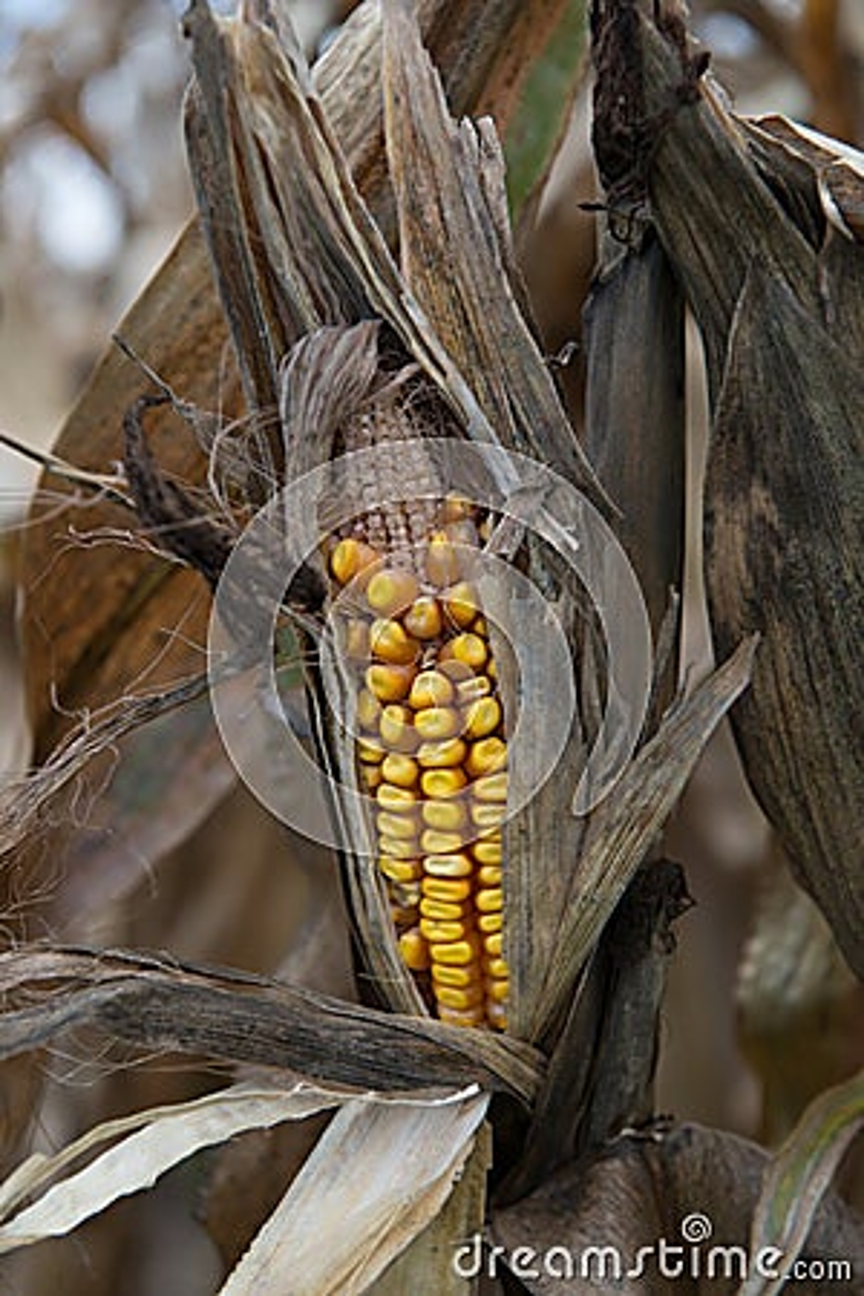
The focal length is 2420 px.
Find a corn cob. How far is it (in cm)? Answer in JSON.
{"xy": [427, 735], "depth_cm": 64.4}
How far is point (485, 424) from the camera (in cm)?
65.2
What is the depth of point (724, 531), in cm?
69.7
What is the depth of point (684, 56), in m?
0.666
